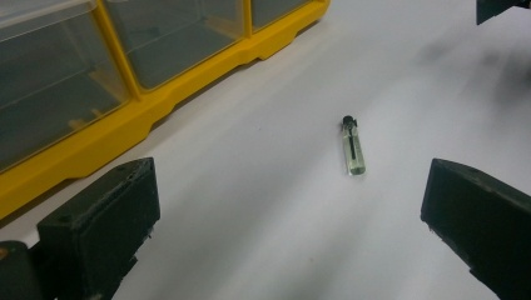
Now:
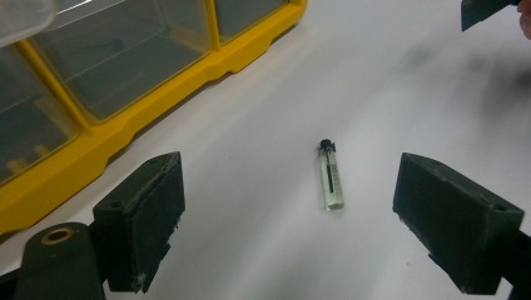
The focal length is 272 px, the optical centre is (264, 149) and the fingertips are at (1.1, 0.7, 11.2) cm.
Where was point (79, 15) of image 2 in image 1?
out of view
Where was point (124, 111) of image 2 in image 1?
[169, 83]
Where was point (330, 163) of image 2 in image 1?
[352, 135]
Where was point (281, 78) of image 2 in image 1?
[305, 65]
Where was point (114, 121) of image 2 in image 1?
[160, 91]
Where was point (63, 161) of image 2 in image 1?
[115, 122]
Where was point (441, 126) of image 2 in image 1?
[455, 113]
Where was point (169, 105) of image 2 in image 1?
[205, 83]
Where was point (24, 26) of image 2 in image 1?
out of view
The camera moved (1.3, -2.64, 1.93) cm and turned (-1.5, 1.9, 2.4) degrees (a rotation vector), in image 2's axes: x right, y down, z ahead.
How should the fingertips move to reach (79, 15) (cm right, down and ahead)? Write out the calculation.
Match in image 1: out of view, so can't triangulate
Depth ≈ 13.0 cm
Right of the camera = (x − centre x) × depth / focal length = (79 − 264) × 13.0 / 272 = -8.8 cm
Down from the camera = (y − centre y) × depth / focal length = (15 − 149) × 13.0 / 272 = -6.4 cm
Offset = (right, down, depth) − fingertips = (-8.8, -6.4, 13.0) − (1.1, 0.7, 11.2) = (-9.9, -7.1, 1.8) cm
Between the fingers? no
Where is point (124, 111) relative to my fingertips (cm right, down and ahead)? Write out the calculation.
Match in image 1: (169, 83)
Lens distortion: small
Corrected for the turn = (169, 83) rotated by (1.5, -1.9, -2.4) degrees = (155, 79)
Disparity in y = 79 − 111 = -32 px
Pixels from centre = 79 − 149 = -70 px
Depth = (focal length × move down − pixels from centre × move ahead) / disparity = (272 × (-2.64) − (-70) × 1.93) / (-32) = (-718.08 − (-135.1)) / (-32) = -582.98 / (-32) = 18.2 cm
Right of the camera = (x − centre x) × depth / focal length = (124 − 264) × 18.2 / 272 = -9.4 cm
Down from the camera = (y − centre y) × depth / focal length = (111 − 149) × 18.2 / 272 = -2.5 cm
Offset = (right, down, depth) − fingertips = (-9.4, -2.5, 18.2) − (1.1, 0.7, 11.2) = (-10.5, -3.2, 7.0) cm
Between the fingers? no
